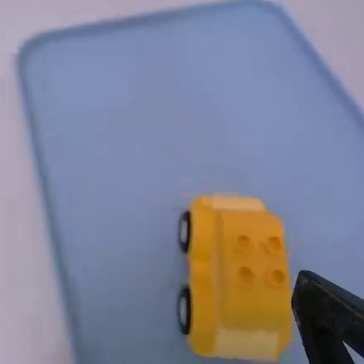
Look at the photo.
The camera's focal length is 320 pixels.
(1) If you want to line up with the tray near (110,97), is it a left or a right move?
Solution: For the tray near (110,97), it's left.
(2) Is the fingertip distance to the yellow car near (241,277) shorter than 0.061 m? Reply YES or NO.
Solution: NO
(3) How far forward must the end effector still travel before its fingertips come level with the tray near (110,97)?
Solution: I'd say 21.4 cm.
